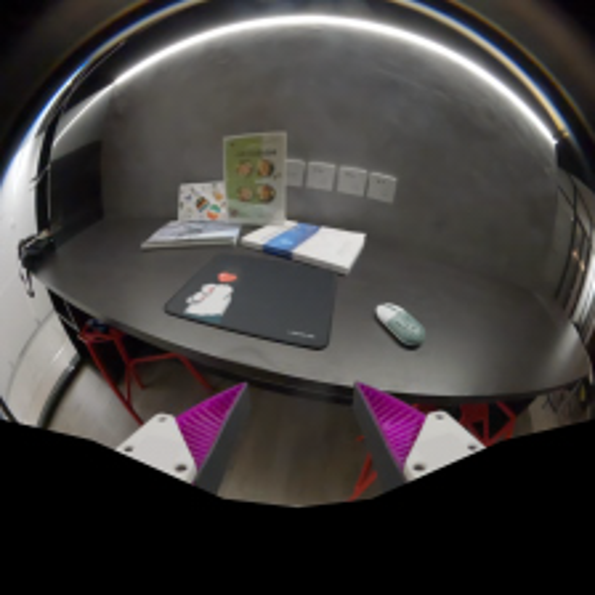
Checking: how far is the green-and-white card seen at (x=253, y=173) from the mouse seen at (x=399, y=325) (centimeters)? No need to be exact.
60
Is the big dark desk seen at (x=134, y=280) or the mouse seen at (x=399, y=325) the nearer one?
mouse
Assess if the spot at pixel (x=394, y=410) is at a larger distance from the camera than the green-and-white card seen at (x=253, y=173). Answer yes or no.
No.
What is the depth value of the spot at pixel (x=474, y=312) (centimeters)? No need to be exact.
47
